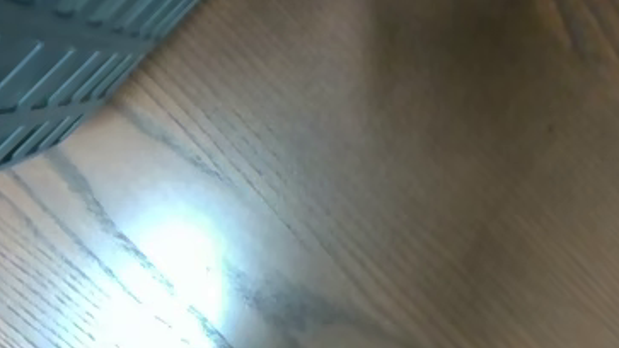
How long would a straight line from pixel column 481, row 251 to pixel column 613, row 316 be? (in centimeters) Answer in a sentence.
Answer:
The estimated distance from pixel column 613, row 316 to pixel column 481, row 251 is 9.1cm.
Determine the distance from pixel column 587, row 183 to pixel column 393, row 258. (in centimeters) Answer in a sentence.
Answer:
The distance separating pixel column 587, row 183 and pixel column 393, row 258 is roughly 12.0cm.
Any idea how far pixel column 17, row 210 is from pixel column 534, row 14? (in centimeters) Answer in a sentence.
Answer:
The distance separating pixel column 17, row 210 and pixel column 534, row 14 is roughly 30.7cm.
If I'm looking through this camera, how far away is pixel column 613, row 316? (in centimeters) Answer in a sentence.
Answer:
The range from the camera to pixel column 613, row 316 is 31.9cm.
At what distance from the camera does pixel column 481, row 251 appear? (in centimeters) Answer in a sentence.
Answer:
Pixel column 481, row 251 is at a depth of 31.6cm.
Tell me if pixel column 587, row 183 is nearer to the camera than 10cm. Yes or no?
Answer:
No.
How far away from the viewer does pixel column 413, row 55 sit? (in centimeters) Answer in a sentence.
Answer:
Pixel column 413, row 55 is at a depth of 30.5cm.
